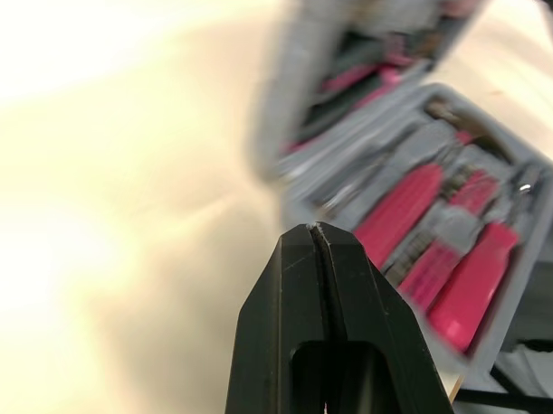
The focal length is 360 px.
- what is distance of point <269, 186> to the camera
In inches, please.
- 7 inches
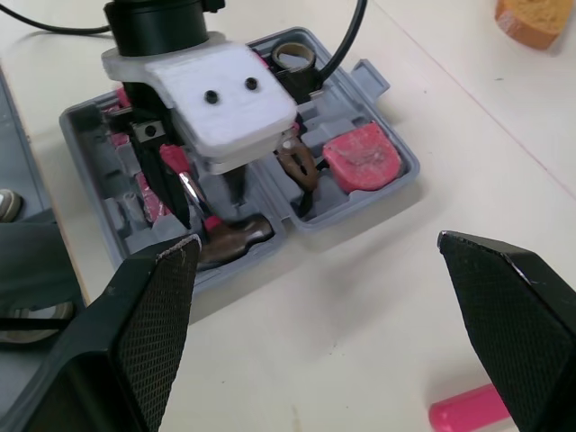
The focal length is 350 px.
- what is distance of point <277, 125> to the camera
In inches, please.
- 6 inches
